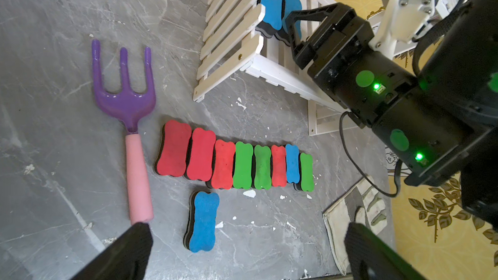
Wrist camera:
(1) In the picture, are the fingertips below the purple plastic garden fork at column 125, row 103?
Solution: Yes.
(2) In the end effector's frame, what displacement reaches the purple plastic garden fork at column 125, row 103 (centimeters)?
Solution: It's 15.8 centimetres left, 2.1 centimetres down and 19.0 centimetres forward.
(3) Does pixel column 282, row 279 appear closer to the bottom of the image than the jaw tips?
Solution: Yes.
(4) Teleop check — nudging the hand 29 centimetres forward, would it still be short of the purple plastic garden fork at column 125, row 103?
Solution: no
